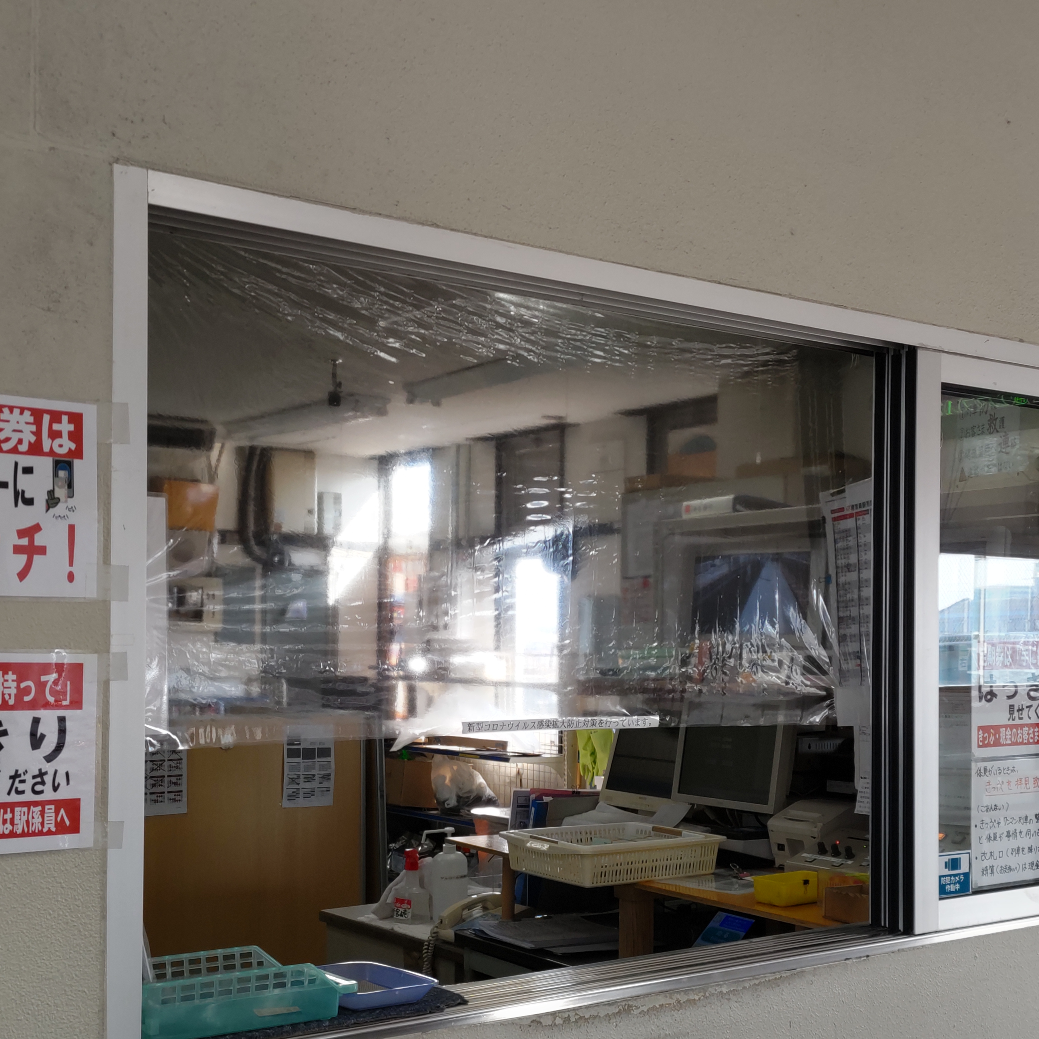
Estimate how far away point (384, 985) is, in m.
1.98
